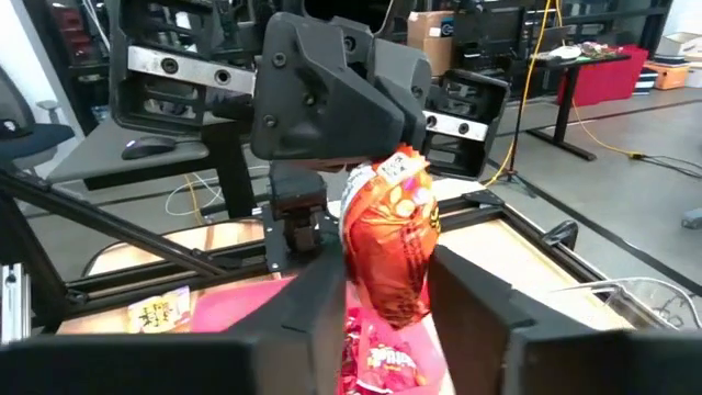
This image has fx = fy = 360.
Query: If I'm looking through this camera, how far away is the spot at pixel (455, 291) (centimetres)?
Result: It's about 8.1 centimetres away.
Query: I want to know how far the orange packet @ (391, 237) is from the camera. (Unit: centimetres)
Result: It's roughly 9.6 centimetres from the lens.
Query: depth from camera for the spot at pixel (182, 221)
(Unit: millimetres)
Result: Roughly 2349 millimetres from the viewpoint.
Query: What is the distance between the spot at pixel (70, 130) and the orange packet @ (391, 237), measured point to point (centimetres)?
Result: I'd say 339.9 centimetres.
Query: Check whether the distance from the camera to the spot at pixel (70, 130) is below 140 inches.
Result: Yes.
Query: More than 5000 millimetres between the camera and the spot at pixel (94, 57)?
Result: No.
